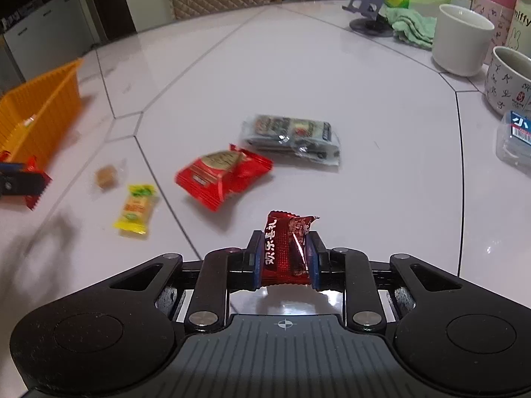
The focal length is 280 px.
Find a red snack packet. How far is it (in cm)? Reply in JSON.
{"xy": [220, 174], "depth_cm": 20.2}
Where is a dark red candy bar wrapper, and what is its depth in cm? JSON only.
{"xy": [286, 230], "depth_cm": 14.2}
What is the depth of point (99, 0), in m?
2.151
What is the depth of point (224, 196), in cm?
19.7
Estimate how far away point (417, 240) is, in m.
0.191
